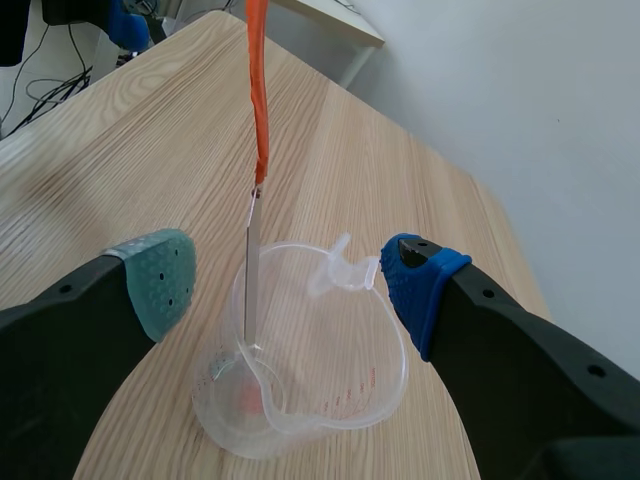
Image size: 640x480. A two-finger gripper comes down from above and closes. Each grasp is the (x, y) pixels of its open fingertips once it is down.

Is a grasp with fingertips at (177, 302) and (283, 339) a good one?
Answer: Yes

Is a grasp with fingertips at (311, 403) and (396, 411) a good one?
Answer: No

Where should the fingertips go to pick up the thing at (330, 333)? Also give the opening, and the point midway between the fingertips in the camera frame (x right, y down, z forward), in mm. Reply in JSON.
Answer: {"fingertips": [[308, 321], [375, 281]], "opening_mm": 72, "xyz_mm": [12, 37, 238]}

